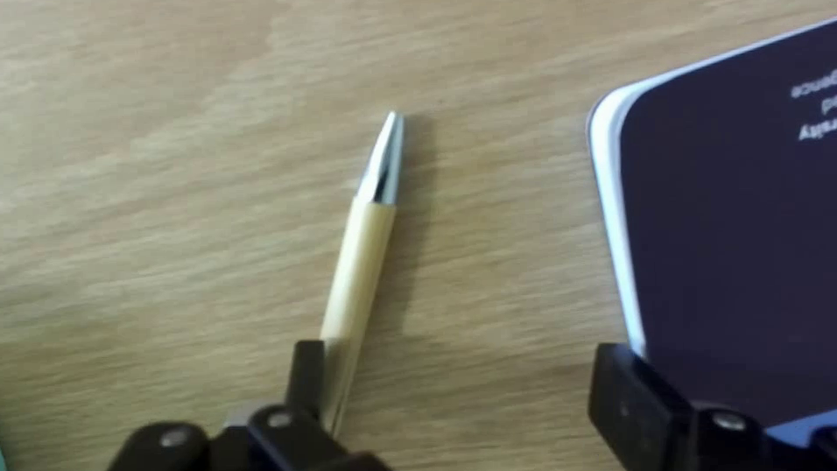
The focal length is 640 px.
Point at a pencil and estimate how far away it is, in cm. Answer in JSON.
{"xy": [355, 271], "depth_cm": 15.9}
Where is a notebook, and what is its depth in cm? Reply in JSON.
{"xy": [767, 242], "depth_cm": 15.5}
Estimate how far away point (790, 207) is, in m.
0.153
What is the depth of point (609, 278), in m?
0.167
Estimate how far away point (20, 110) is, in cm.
15.7
